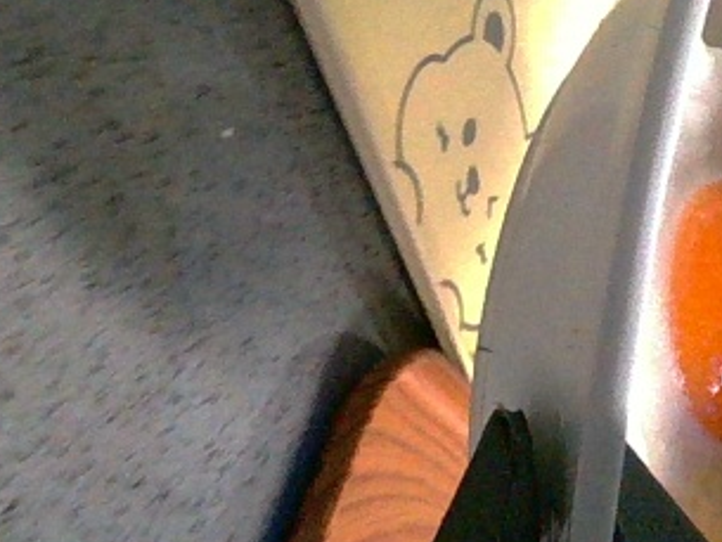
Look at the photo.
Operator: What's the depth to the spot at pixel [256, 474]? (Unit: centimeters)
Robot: 21.9
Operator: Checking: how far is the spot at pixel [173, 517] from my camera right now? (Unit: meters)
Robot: 0.197
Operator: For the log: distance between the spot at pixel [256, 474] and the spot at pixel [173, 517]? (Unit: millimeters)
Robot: 26
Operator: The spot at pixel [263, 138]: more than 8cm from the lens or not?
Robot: yes
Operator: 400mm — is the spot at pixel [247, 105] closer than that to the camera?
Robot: yes
